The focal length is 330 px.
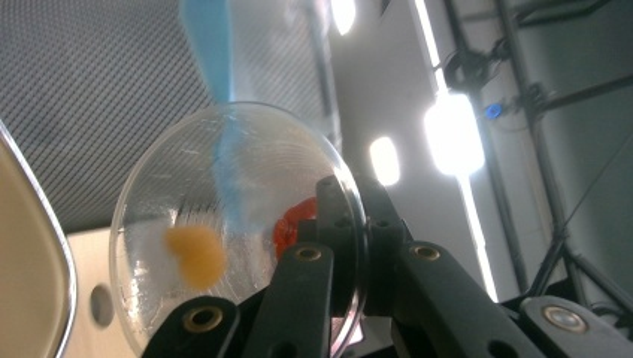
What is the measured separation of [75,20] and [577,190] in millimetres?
2181

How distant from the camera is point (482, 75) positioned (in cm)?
147.4

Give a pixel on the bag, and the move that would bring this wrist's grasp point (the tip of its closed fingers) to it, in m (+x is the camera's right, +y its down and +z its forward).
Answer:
[208,45], offset (-0.062, -0.076, 0.049)

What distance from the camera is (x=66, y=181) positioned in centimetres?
20.1

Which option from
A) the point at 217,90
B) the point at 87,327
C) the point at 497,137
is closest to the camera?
the point at 217,90

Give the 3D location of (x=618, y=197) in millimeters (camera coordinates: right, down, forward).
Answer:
(1638, 95, 1736)

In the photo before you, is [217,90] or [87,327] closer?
[217,90]

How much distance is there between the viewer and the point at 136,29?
0.18 metres

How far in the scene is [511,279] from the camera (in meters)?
1.78

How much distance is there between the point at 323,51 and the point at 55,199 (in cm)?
19.4

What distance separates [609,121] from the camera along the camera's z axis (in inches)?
66.12

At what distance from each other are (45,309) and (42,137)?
0.11 m

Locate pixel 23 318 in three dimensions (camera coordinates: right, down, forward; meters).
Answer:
(-0.113, 0.053, 0.124)

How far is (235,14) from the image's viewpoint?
0.16 meters

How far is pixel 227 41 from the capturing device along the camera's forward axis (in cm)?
15.8

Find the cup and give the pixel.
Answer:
(224,224)

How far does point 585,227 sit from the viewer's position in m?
1.73

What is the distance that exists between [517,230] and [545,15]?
1077mm

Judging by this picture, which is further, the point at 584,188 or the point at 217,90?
the point at 584,188
